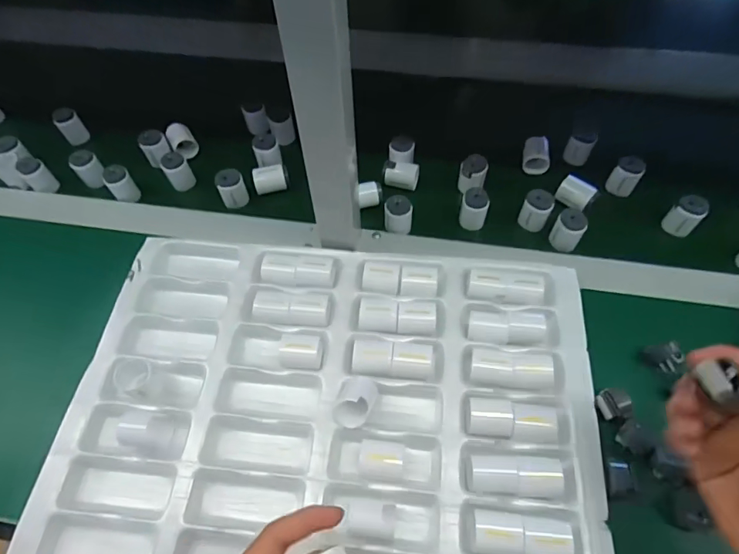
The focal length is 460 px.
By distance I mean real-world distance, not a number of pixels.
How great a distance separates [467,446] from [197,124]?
2.782ft

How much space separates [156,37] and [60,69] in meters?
0.88

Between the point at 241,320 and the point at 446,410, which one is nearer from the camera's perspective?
the point at 446,410

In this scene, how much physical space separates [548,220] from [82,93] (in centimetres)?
79.5

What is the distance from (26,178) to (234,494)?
459 millimetres

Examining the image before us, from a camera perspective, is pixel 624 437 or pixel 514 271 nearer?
pixel 624 437

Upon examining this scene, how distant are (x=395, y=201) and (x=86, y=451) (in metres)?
0.38

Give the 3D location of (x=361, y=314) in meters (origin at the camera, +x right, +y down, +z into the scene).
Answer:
(-0.008, 0.036, 0.448)

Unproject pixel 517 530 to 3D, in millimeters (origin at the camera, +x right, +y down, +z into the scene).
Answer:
(111, 190, 348)

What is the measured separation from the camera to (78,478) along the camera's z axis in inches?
15.57

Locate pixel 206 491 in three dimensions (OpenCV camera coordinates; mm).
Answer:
(-138, 181, 392)

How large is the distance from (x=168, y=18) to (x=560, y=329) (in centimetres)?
161.0

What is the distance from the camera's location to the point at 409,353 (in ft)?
1.39

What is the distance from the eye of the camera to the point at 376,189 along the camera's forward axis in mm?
534

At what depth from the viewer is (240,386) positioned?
430 mm

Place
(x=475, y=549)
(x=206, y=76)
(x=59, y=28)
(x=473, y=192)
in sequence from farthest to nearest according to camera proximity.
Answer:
(x=59, y=28)
(x=206, y=76)
(x=473, y=192)
(x=475, y=549)

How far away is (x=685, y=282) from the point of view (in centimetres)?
54.1

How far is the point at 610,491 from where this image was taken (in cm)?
36.7

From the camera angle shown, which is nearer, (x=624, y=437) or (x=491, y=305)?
(x=624, y=437)

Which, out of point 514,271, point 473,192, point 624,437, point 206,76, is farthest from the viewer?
point 206,76

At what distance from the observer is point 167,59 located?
2.892 ft

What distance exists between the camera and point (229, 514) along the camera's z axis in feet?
1.25

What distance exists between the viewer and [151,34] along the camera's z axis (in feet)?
4.95
